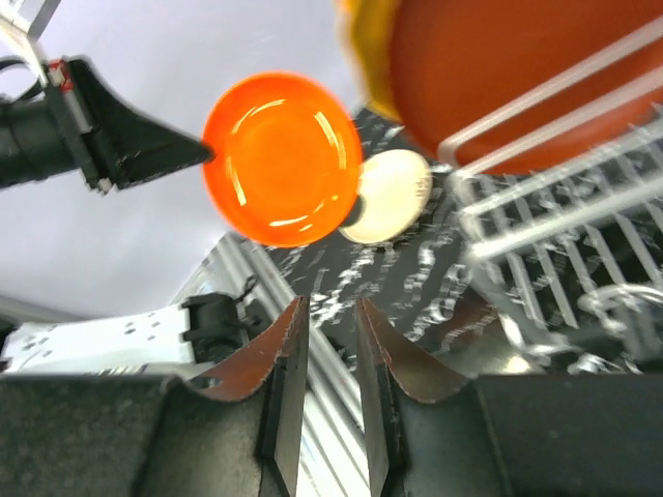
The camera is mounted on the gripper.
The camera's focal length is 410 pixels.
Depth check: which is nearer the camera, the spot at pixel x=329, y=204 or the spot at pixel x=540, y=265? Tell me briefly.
Should be the spot at pixel x=329, y=204.
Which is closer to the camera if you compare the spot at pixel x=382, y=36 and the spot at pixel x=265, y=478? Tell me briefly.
Looks like the spot at pixel x=265, y=478.
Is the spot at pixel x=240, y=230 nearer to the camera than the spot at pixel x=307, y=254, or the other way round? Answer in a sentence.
The closer one is the spot at pixel x=240, y=230.
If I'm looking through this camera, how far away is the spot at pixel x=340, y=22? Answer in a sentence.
I'd say 71.1 cm.
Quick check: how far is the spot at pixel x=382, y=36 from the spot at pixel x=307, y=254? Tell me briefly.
~45.7 cm
